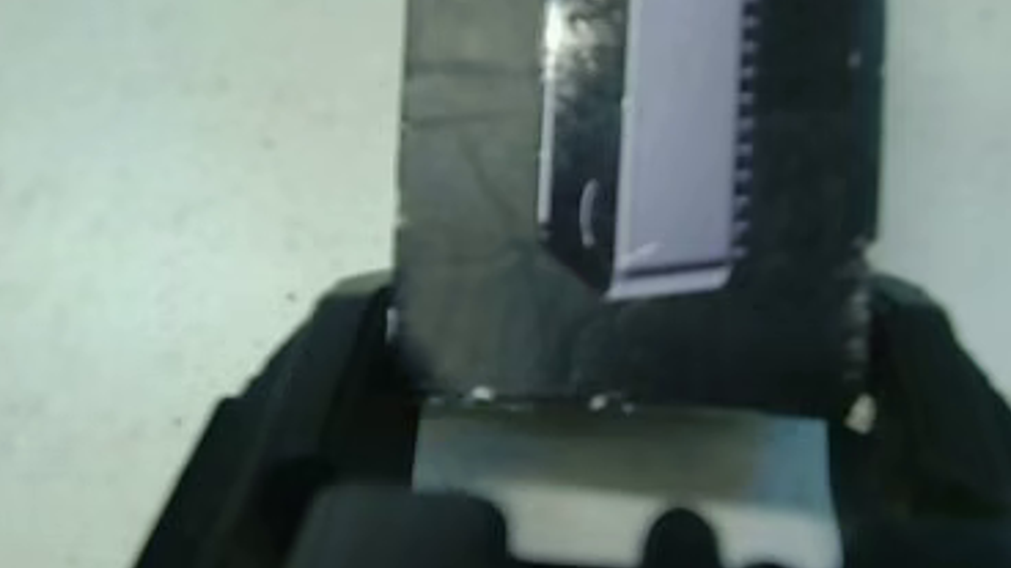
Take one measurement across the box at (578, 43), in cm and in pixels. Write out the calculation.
Real size ≈ 5.6 cm
Opposite edges: (408, 36), (881, 57)
Size in the image = √((881 - 408)² + (57 - 36)²) = 473 px
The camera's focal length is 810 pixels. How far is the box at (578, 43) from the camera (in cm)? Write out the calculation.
Distance = focal length × real size / size in the image = 810 × 5.6 / 473 = 9.6 cm
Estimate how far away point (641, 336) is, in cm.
9.2
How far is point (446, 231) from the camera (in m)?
0.10
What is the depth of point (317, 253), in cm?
13.1
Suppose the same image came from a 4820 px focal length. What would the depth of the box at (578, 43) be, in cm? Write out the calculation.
Distance = focal length × real size / size in the image = 4820 × 5.6 / 473 = 57.1 cm
